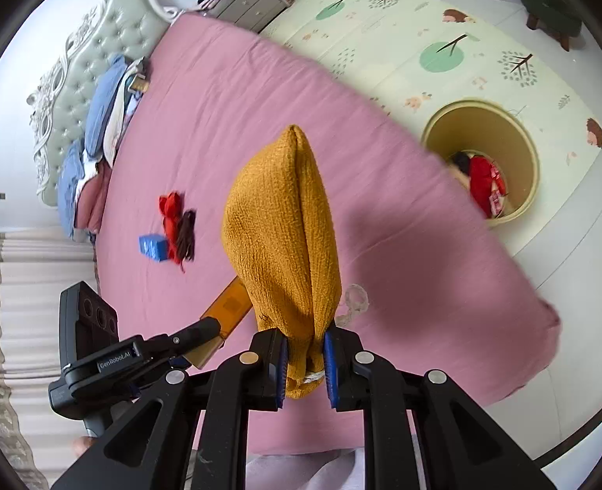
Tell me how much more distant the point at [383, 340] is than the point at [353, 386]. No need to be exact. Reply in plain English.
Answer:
Approximately 15cm.
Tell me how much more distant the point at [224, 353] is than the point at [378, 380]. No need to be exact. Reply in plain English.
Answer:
Approximately 30cm.
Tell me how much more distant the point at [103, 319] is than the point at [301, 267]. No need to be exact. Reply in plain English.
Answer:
Approximately 8cm.
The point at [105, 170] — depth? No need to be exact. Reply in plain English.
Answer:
Somewhere near 112cm.
